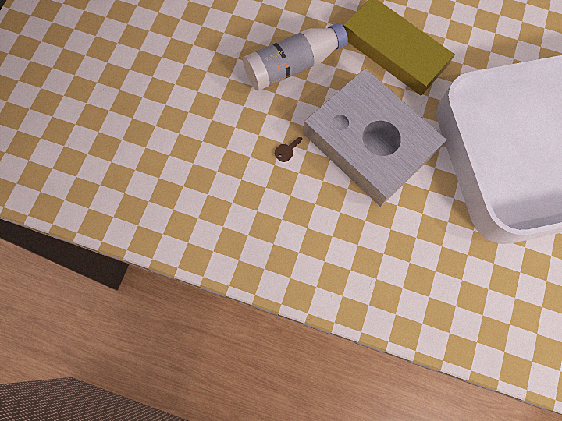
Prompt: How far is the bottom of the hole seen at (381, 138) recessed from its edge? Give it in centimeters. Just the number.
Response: 3

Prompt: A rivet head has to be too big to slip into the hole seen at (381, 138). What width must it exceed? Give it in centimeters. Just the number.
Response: 5

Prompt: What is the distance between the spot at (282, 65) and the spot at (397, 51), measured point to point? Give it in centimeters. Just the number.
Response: 15

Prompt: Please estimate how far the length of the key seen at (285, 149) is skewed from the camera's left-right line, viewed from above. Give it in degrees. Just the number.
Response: 42

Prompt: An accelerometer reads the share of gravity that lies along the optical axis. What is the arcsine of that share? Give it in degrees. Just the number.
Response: 73

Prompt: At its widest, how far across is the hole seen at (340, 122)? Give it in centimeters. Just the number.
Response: 2

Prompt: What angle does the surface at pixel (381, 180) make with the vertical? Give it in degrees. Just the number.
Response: 90

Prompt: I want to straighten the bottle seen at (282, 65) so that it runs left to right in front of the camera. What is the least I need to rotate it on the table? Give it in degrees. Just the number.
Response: 28

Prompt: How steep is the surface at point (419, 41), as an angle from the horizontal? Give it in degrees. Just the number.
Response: 0

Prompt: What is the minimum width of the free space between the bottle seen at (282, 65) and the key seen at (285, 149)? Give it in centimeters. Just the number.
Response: 7

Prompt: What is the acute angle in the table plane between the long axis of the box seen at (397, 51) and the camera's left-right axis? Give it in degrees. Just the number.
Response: 41

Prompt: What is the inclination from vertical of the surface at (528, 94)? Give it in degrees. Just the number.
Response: 90

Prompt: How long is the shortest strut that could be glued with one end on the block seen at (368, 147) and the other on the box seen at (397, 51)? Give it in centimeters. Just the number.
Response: 4

